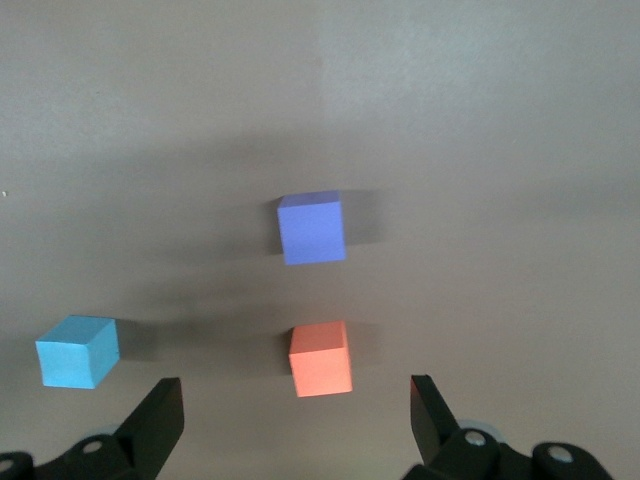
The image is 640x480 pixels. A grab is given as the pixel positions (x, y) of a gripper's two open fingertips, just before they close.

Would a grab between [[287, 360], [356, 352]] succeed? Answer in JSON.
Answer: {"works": true}

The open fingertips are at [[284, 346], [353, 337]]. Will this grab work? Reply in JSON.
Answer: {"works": true}

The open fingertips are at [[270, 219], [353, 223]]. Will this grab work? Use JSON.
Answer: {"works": true}

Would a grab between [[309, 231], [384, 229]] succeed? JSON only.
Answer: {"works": false, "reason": "finger_hits_object"}

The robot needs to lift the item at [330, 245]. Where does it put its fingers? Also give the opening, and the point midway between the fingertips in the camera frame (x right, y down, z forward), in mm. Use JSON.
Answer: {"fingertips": [[275, 228], [351, 221]], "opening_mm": 81, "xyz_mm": [-10, -17, 407]}

